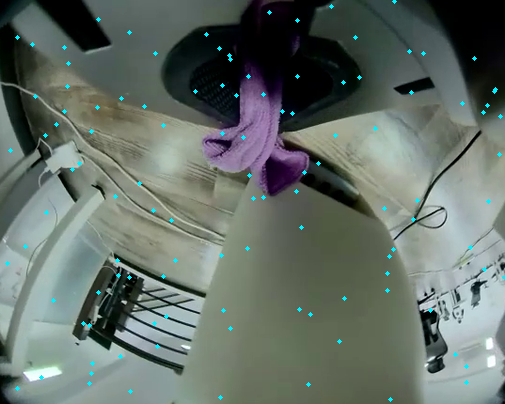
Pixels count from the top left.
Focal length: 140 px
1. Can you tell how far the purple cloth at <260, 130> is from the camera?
I'd estimate 89 mm.
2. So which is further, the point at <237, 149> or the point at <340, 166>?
The point at <340, 166> is the farther one.
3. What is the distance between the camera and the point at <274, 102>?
It's roughly 84 mm from the lens.
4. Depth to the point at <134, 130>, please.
Somewhere near 196 mm.
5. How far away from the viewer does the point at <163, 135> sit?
198 mm, roughly.
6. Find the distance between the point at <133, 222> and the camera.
It's roughly 470 mm from the lens.
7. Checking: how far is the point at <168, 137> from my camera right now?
About 201 mm from the camera.
